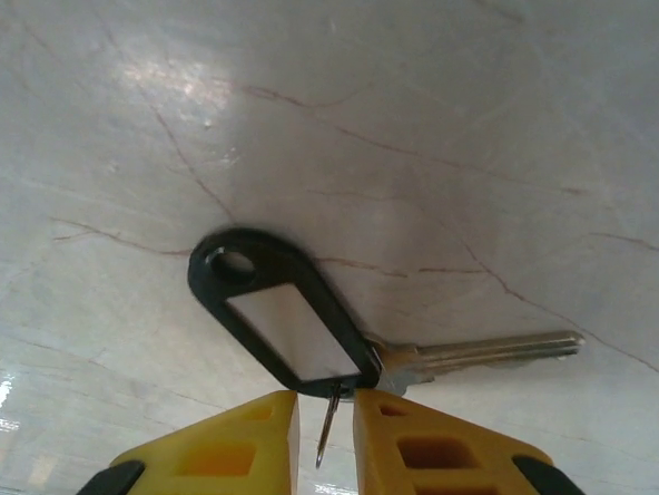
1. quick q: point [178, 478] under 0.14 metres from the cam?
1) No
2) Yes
2
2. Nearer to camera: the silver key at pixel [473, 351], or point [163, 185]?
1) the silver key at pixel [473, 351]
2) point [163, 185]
2
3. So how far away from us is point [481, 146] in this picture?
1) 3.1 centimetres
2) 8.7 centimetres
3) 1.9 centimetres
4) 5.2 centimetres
4
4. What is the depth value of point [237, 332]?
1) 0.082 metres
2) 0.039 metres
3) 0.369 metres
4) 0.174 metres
1
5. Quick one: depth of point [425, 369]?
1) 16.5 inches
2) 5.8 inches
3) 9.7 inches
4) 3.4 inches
4
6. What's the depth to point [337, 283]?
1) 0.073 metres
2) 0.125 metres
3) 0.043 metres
1
